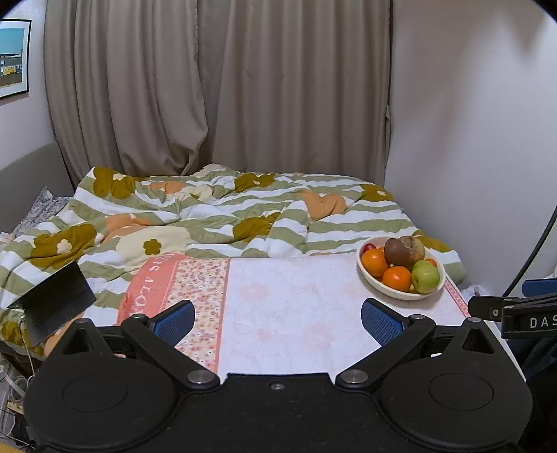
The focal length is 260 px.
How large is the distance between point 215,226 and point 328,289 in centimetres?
61.6

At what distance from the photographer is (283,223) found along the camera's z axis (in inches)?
36.70

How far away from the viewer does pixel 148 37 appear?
951 millimetres

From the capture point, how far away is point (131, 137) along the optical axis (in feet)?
4.080

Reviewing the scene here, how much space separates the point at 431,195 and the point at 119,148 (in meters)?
1.721

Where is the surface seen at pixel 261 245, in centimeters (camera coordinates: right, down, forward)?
(-5.4, 0.9, 82.5)

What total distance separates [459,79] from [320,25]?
83.0 centimetres

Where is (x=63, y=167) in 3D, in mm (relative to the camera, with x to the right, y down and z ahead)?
(-1399, -494, 1212)

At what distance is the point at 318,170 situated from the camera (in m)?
1.637

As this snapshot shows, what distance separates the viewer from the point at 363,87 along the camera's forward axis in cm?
129.6

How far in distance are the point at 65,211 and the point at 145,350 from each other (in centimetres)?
126.0

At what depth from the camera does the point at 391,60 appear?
3.791 feet

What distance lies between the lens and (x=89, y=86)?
3.372ft

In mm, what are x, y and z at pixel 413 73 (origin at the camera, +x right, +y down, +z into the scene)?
(706, -889, 1009)

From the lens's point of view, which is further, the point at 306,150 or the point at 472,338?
the point at 306,150

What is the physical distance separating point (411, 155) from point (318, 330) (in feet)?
3.935

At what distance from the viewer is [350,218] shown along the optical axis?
3.501 feet

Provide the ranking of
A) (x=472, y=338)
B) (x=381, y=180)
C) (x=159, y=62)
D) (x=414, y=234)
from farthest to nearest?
(x=381, y=180) > (x=159, y=62) > (x=414, y=234) > (x=472, y=338)

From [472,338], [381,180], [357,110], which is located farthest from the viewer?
[381,180]

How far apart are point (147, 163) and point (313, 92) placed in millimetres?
1058

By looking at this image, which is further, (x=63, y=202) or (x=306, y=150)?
(x=306, y=150)

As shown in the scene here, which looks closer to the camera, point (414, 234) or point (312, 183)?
point (414, 234)

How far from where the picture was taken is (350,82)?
1.314 meters
